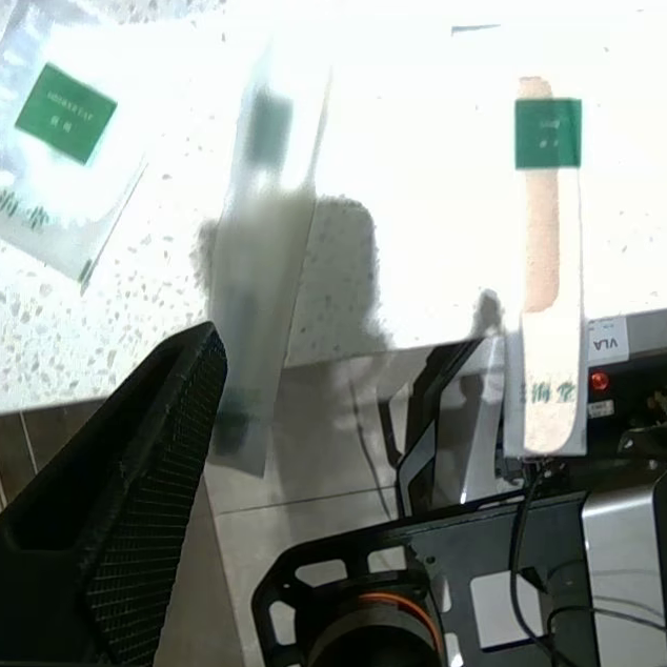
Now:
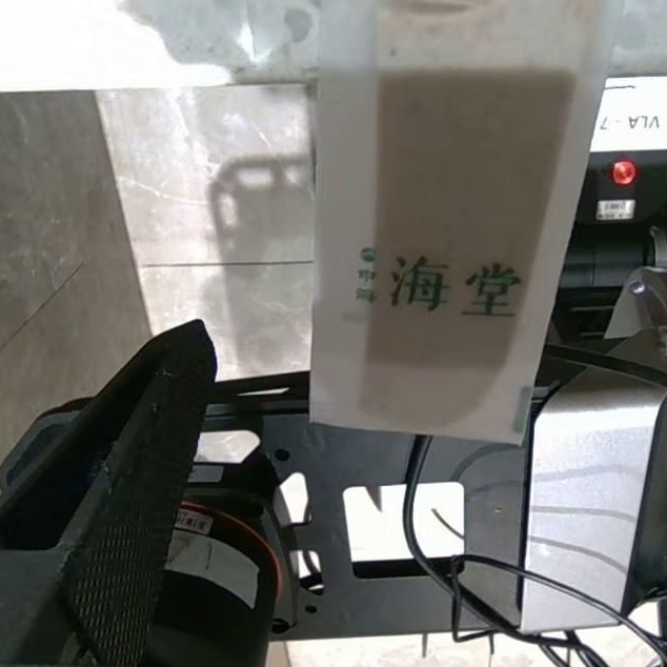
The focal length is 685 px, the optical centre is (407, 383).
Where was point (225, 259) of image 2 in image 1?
[286, 499]
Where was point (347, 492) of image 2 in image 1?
[473, 582]
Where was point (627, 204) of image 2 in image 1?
[607, 404]
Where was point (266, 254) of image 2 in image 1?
[322, 489]
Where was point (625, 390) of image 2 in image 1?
[630, 487]
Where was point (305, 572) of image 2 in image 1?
[451, 654]
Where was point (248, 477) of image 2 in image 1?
[412, 577]
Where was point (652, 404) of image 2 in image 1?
[649, 494]
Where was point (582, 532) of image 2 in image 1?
[626, 588]
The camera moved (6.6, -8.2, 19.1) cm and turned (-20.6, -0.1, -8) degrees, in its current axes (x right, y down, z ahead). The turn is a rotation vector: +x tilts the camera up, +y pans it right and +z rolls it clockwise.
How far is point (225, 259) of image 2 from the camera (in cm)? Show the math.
Match in image 1: (286, 499)
Lens distortion: small
With the camera's turn undone = (286, 499) rotated by (20.6, 0.1, 8) degrees = (289, 233)
Shift in x = 289 − 225 = 64 px
Pixels from centre = 289 − 407 = -118 px
Depth = (focal length × move right − pixels from centre × move ahead) ÷ shift = (685 × 6.6 − (-118) × 19.1) ÷ 64 = (4521 − (-2253.8)) ÷ 64 = 6774.8 ÷ 64 = 105.9 cm
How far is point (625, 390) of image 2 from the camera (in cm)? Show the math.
Match in image 1: (630, 487)
Lens distortion: small
With the camera's turn undone = (630, 487) rotated by (20.6, 0.1, 8) degrees = (633, 269)
Shift in y = 269 − 390 = -121 px
Pixels from centre = 269 − 383 = -114 px
Depth = (focal length × move down − pixels from centre × move ahead) ÷ shift = (685 × (-8.2) − (-114) × 19.1) ÷ (-121) = (-5617 − (-2177.4)) ÷ (-121) = -3439.6 ÷ (-121) = 28.4 cm
